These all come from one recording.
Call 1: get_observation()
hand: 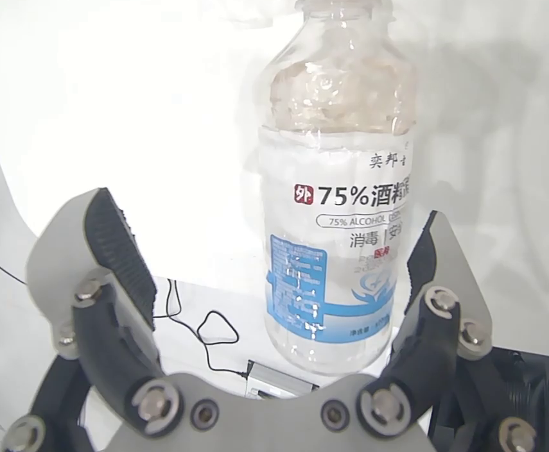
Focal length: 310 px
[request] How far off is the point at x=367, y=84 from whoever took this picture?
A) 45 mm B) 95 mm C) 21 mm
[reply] B
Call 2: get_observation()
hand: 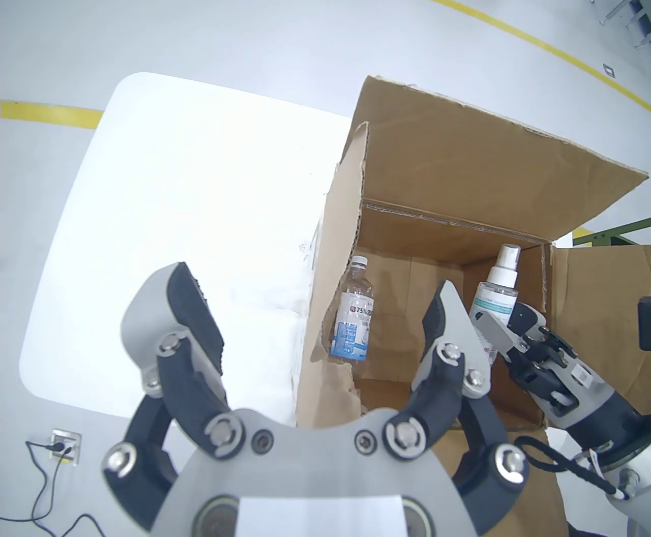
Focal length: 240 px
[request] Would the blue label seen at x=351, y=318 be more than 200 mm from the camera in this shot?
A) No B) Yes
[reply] B
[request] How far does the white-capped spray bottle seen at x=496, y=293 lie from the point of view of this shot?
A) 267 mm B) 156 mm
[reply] A
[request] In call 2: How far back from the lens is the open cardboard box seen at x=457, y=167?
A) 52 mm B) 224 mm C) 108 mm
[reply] B
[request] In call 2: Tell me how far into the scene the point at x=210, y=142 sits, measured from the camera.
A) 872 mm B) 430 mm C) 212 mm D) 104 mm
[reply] B
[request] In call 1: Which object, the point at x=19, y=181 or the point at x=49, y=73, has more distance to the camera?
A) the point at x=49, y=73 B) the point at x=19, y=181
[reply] B
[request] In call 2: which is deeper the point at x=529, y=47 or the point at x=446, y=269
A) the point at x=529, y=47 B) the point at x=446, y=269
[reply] A
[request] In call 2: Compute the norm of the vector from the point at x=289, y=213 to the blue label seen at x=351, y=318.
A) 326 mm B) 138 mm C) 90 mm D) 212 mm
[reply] D
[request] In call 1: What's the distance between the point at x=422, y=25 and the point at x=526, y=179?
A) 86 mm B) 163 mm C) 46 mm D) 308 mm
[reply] A
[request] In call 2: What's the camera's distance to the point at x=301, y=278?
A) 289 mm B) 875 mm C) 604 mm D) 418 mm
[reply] D
